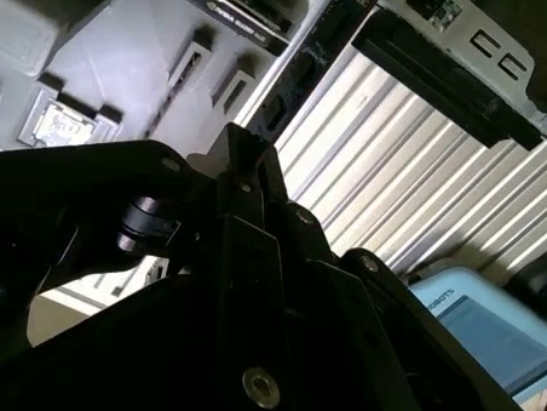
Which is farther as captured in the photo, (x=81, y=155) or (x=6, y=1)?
(x=6, y=1)

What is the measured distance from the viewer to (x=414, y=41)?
0.188 meters

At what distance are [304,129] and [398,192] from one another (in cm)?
10.2

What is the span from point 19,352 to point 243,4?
0.717ft

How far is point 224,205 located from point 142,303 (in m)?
0.034

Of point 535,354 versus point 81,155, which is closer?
point 81,155

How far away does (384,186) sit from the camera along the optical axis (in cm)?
40.8

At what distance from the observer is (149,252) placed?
0.105m

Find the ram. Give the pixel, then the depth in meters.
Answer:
(326, 39), 0.132 meters

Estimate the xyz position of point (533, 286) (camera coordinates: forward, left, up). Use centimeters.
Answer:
(48.3, -24.5, -7.6)

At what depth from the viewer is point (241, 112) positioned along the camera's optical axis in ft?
1.171

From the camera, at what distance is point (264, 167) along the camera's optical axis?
5.41 inches

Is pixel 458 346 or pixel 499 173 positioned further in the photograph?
pixel 499 173

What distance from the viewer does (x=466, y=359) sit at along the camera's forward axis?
100mm

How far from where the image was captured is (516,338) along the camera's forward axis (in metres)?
0.480

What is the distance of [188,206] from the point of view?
0.359 ft

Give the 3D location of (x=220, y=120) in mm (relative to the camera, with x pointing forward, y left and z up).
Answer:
(354, 40, 64)

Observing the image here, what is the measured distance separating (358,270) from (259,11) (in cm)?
18.3
